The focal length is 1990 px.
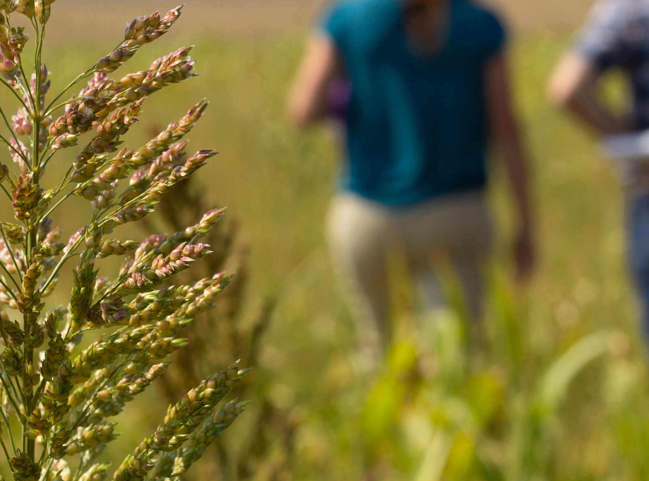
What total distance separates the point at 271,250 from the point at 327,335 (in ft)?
9.57

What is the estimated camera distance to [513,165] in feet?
22.1

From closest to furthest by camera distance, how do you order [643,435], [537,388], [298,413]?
1. [298,413]
2. [643,435]
3. [537,388]

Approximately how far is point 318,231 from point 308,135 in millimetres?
5472

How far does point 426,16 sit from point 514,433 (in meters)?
1.50

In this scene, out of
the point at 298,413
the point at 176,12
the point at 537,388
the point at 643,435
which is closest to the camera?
the point at 176,12

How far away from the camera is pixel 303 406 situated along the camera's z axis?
291 inches

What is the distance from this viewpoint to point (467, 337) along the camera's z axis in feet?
20.4

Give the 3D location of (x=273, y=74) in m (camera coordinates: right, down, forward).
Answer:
(-0.80, -2.60, 31.10)

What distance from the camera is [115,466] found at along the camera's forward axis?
665 cm

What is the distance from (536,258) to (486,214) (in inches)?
35.8

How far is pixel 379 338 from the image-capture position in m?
7.06

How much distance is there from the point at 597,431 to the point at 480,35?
1.29 meters

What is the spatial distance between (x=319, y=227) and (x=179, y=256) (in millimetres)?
12551

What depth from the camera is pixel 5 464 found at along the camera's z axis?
4499mm

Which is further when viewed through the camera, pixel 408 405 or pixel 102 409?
pixel 408 405

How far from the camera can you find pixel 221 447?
1907 millimetres

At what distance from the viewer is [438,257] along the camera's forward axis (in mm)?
6587

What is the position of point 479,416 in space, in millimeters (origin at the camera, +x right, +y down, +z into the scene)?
(455, 516, 5867)

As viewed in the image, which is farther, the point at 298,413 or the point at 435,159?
the point at 435,159

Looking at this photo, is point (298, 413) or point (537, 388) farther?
point (537, 388)

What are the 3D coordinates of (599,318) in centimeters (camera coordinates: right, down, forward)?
(123, 35, 890)

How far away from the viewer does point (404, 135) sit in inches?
250
